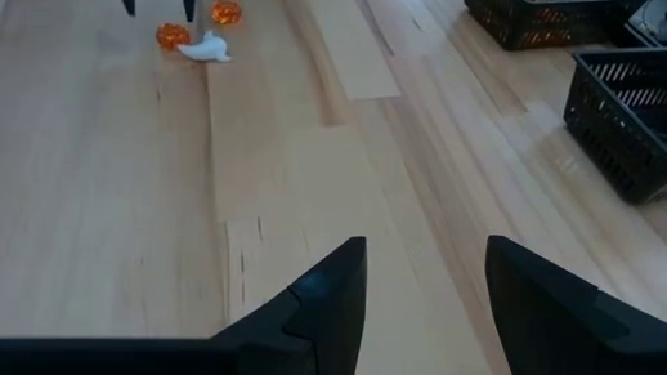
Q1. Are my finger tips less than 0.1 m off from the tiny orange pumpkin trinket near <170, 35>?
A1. No.

